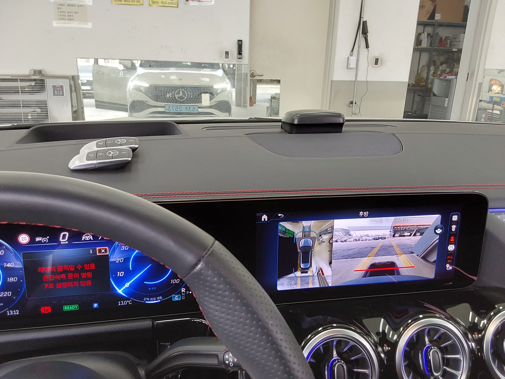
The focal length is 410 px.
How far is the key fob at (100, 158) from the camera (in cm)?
51.0
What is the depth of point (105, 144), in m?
0.53
